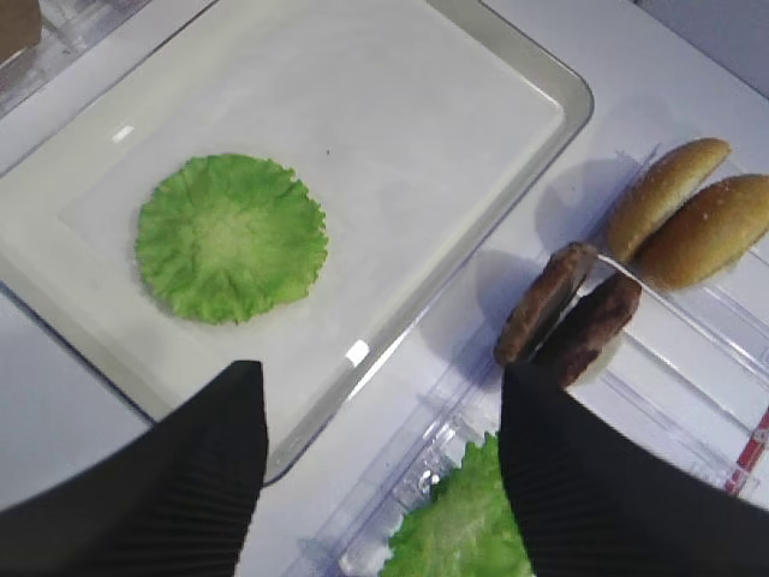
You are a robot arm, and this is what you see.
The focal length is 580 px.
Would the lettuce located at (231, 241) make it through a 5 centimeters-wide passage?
no

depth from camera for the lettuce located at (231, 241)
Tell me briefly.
The distance between the lens and the lettuce located at (231, 241) is 14.5 inches.

